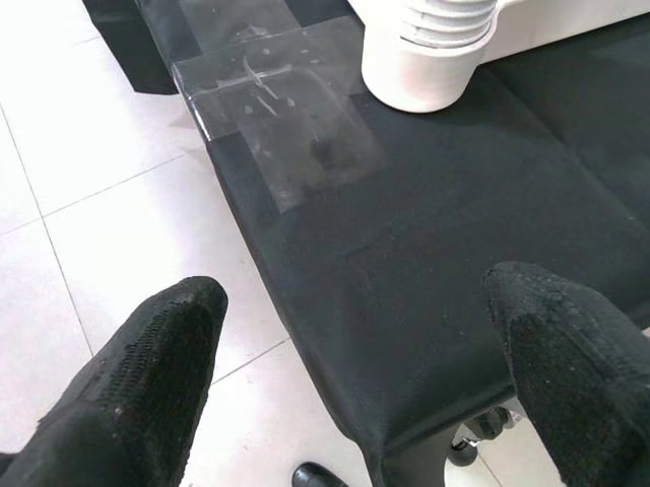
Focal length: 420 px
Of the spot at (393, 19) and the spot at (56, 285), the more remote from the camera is the spot at (56, 285).
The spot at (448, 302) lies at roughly 189mm from the camera.
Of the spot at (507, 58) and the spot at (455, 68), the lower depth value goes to the spot at (455, 68).
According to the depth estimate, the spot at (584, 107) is 241mm from the camera.
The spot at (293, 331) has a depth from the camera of 190mm.
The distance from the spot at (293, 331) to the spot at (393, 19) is 155mm.
